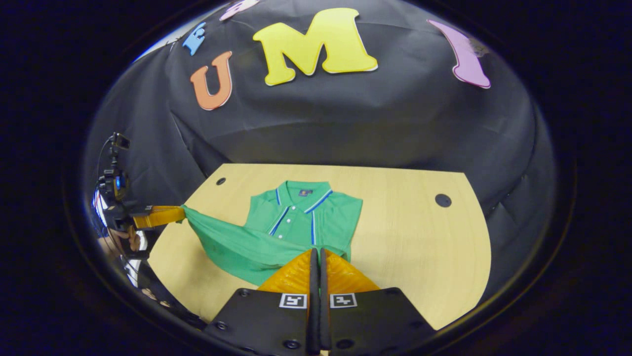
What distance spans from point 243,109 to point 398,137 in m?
0.556

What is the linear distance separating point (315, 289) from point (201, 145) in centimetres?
89.3

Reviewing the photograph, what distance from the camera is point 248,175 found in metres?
0.649

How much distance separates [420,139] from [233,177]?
0.770 m

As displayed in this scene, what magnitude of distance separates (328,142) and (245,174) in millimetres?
405

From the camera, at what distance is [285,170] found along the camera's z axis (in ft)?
2.045

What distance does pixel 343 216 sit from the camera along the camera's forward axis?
391 mm

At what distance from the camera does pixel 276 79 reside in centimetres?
39.5

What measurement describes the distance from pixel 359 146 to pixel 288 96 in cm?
29.6

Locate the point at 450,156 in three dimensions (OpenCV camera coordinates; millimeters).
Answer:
(447, -98, 382)

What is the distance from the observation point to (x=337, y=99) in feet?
1.300

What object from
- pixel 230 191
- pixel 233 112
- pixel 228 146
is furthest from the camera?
pixel 228 146

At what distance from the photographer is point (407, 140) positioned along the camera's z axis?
16.30 inches

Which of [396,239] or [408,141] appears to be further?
[408,141]

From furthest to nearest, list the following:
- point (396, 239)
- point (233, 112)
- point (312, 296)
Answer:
point (233, 112) > point (396, 239) > point (312, 296)

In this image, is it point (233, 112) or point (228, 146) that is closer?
point (233, 112)

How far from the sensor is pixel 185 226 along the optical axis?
45.3cm

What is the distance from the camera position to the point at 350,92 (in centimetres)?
36.9

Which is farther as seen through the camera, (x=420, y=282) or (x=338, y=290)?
(x=420, y=282)

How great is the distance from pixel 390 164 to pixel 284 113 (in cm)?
41.4

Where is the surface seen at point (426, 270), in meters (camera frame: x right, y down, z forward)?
(0.228, 0.205, 0.217)

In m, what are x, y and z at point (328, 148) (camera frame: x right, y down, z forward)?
(0.041, -0.135, 0.538)

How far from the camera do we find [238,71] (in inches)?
15.05
